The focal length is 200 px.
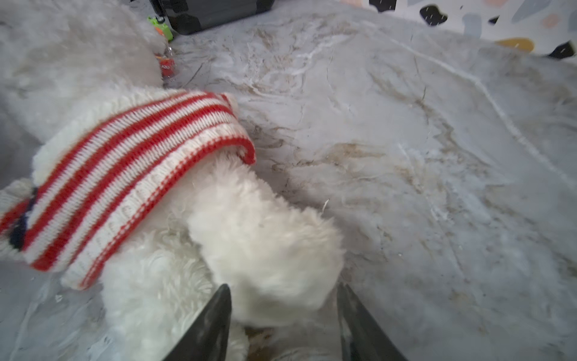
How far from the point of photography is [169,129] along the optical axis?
0.135 metres

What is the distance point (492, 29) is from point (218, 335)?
56.0cm

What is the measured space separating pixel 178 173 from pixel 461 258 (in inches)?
9.03

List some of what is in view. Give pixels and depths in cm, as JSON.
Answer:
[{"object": "red bottle", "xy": [167, 66], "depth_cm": 30.9}]

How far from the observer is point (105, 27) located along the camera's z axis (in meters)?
0.185

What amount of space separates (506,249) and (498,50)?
0.319 meters

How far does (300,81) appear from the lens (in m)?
0.300

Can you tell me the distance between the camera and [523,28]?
13.04 inches

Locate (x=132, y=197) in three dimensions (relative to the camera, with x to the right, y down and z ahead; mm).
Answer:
(-88, 11, 118)

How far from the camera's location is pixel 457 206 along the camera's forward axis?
0.195m

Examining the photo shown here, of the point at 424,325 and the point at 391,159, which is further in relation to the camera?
the point at 391,159

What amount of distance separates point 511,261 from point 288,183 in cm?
19.9

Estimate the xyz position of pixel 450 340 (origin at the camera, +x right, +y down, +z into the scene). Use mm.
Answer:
(119, 109, 145)

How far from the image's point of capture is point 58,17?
164 mm

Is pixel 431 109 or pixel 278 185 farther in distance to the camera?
pixel 431 109

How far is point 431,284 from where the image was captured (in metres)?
0.163

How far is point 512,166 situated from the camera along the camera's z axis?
0.702 ft

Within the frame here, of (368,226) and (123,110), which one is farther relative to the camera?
(368,226)
